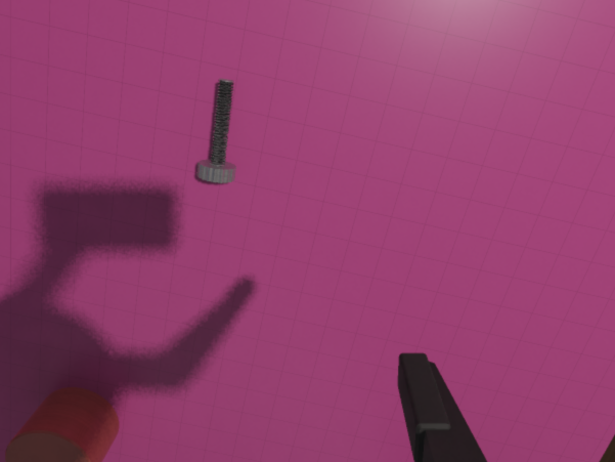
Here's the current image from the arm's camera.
How far away does the bolt near column 218, row 161 sit from the point where this was shot?
Answer: About 0.237 m
What's the range from the camera to the cylinder near column 64, row 433?
Answer: About 0.273 m
Give me the direct distance from point column 132, row 376 to the bolt near column 218, row 161.
Answer: About 0.157 m
Is the distance from the camera to point column 293, row 220 greater than the distance to point column 132, row 376?
Answer: No
Point column 236, row 243 is how far from the camera?
Answer: About 0.266 m
